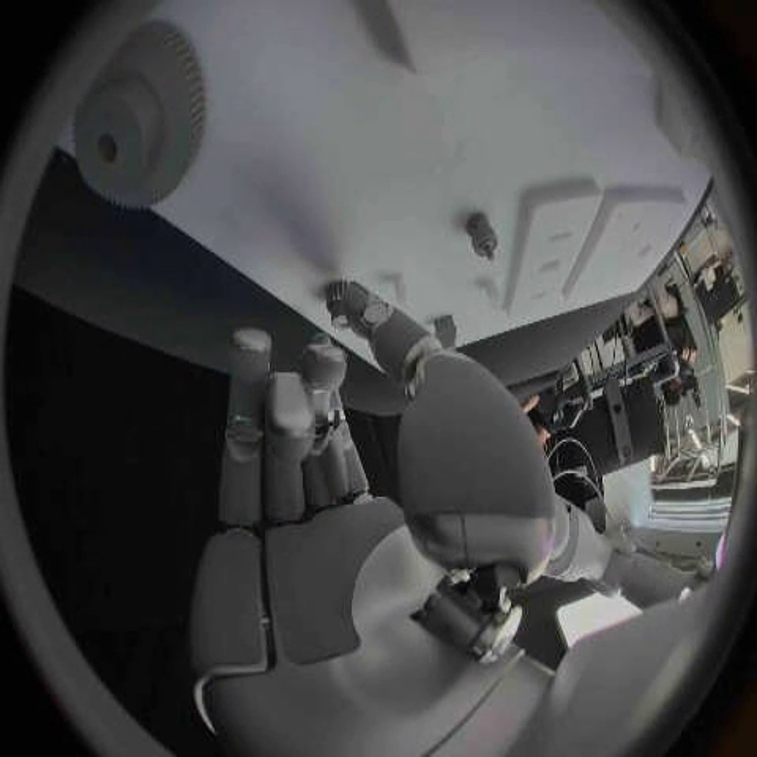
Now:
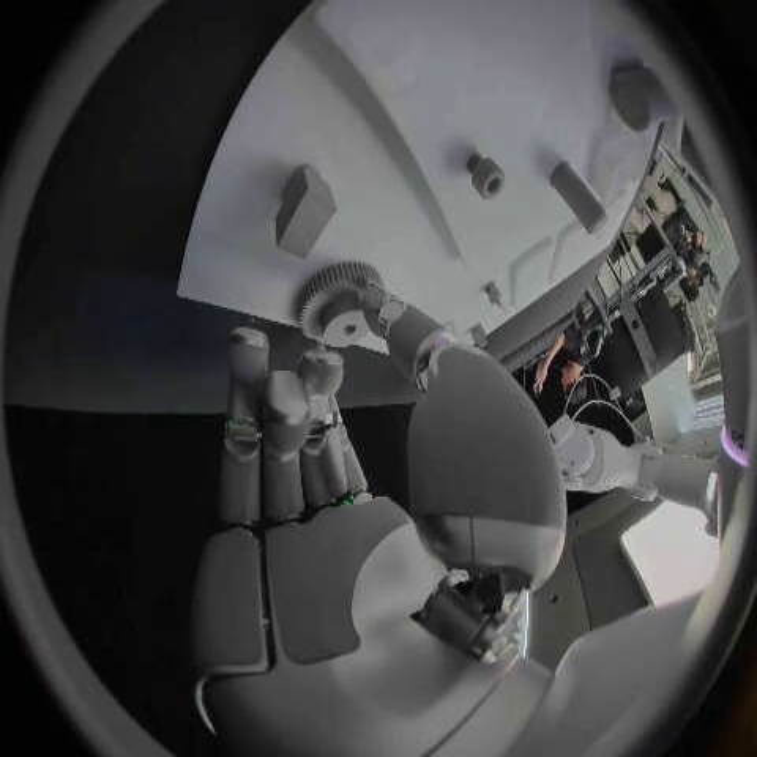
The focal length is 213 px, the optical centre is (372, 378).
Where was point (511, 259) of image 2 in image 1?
[525, 178]
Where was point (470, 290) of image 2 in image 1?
[436, 208]
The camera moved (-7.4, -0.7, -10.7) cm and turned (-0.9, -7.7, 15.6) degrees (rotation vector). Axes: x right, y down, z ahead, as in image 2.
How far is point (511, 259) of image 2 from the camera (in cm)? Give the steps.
Match in image 1: (525, 178)
Lens distortion: too large to triangulate
Depth ≈ 16.8 cm
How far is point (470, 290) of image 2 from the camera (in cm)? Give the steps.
Match in image 1: (436, 208)
Lens distortion: too large to triangulate
Depth ≈ 19.3 cm
